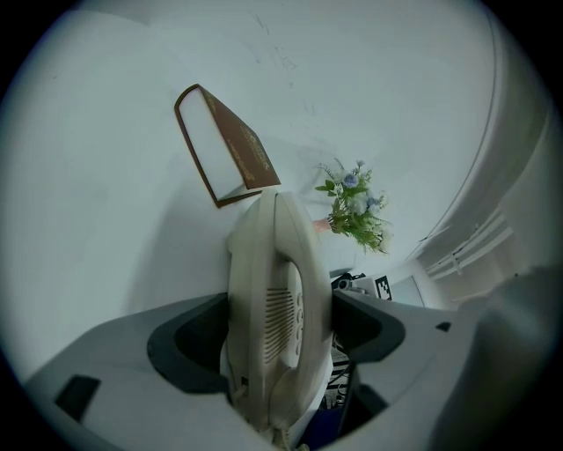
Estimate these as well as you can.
Point (329, 124) nearer to the lens than point (309, 335)? (yes/no)

no

Estimate how far point (308, 286) lies from point (309, 335) in the physical scene.

approximately 2.8 cm

Need to know how much deeper point (297, 189) is than point (305, 124).

approximately 17.3 cm

Find the real distance, not the image one, between point (329, 124) and point (264, 164).

approximately 24.3 cm

